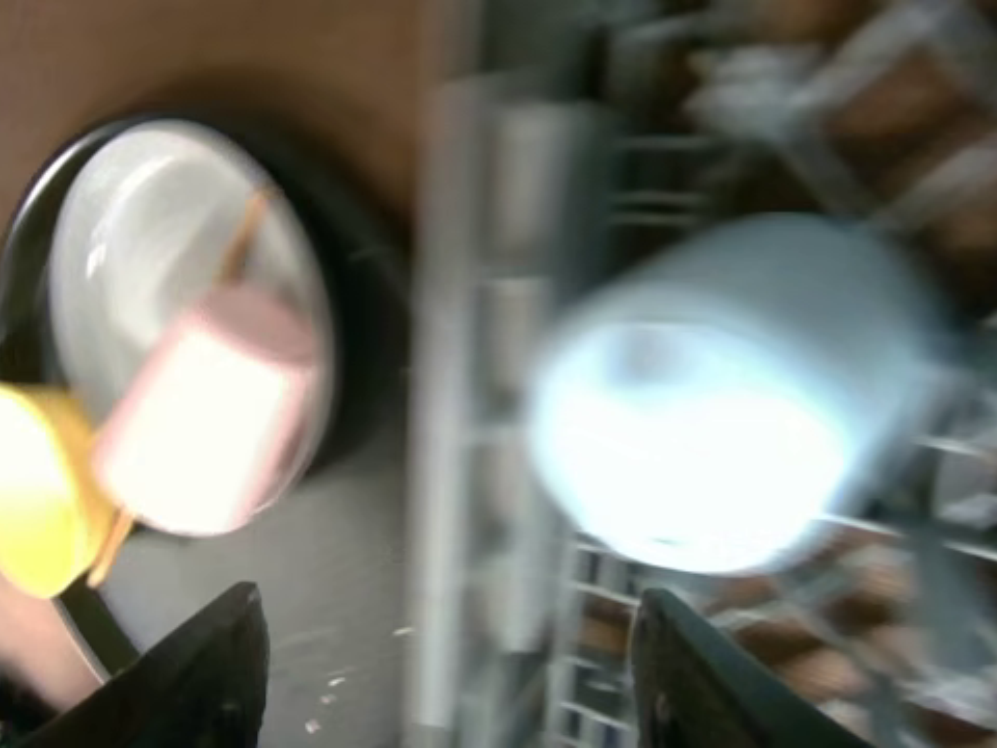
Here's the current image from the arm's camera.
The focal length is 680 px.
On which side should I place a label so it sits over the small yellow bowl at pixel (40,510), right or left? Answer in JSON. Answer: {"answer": "left"}
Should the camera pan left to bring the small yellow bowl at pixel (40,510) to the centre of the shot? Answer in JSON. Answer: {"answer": "yes"}
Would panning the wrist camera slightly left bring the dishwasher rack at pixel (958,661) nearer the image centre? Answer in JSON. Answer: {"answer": "no"}
